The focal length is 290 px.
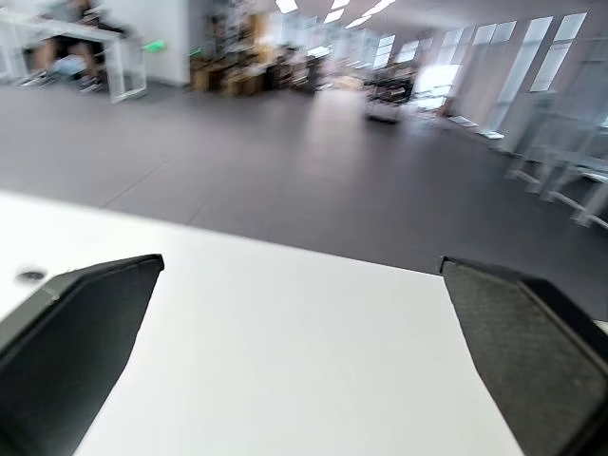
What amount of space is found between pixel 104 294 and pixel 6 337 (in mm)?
23

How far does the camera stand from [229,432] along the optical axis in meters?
0.239

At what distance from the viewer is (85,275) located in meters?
0.066

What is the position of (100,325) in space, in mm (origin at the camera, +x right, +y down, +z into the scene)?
(-49, 20, 69)

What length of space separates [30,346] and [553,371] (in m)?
0.098

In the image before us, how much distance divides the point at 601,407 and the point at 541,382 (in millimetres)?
12

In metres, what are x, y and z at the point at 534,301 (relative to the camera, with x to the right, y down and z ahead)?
(0.049, 0.012, 0.062)

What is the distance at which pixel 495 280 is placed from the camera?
7.3cm

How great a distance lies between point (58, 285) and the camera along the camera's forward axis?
0.202 feet

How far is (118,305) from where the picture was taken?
7.7cm

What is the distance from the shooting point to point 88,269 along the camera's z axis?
0.070 meters

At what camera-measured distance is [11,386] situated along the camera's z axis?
0.045 meters

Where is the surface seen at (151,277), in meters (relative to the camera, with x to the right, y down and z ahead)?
(-0.050, 0.011, 0.093)

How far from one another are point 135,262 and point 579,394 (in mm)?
108

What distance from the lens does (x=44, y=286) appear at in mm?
61

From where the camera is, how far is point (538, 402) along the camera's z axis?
0.061 meters
